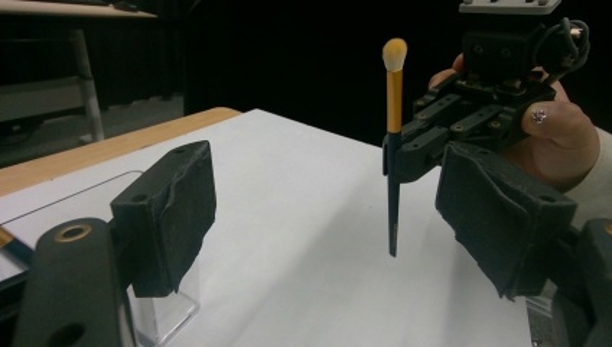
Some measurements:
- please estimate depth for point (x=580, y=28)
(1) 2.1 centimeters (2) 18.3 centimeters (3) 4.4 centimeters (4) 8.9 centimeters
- 2
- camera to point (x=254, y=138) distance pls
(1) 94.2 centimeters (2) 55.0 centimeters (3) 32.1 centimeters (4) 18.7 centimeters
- 2
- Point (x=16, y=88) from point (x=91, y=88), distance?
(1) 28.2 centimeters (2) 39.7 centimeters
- 1
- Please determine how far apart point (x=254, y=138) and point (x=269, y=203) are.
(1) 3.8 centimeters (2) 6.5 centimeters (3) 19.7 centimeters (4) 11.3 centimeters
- 3
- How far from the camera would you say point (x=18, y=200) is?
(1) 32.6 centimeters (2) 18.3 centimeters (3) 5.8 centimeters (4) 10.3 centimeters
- 1
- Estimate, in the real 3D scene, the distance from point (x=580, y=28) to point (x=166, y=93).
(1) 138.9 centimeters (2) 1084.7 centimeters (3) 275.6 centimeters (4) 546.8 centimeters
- 3
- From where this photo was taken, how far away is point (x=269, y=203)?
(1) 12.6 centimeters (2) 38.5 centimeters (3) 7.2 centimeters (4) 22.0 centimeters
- 2
